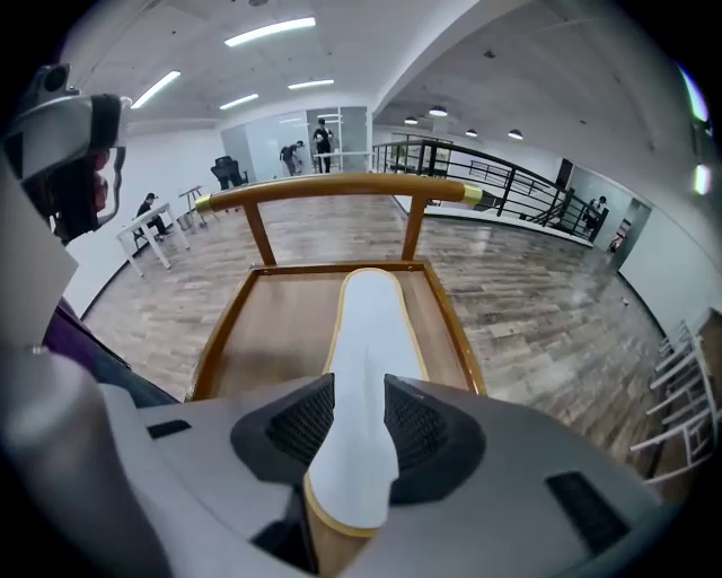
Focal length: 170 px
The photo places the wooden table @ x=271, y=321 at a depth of 0.197 m.
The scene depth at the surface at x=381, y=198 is 2.876 m.
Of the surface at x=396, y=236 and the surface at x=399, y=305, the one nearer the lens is the surface at x=399, y=305.
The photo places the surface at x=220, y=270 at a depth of 1.417 m.
